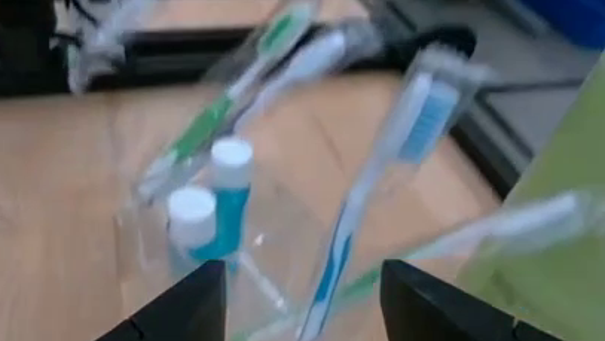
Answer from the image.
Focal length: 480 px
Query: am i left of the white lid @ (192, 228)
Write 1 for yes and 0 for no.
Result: 0
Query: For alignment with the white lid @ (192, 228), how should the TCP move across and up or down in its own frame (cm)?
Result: 4.1 cm to the left and 3.9 cm down
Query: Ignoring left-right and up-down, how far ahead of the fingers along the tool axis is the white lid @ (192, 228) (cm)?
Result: Around 11.3 cm
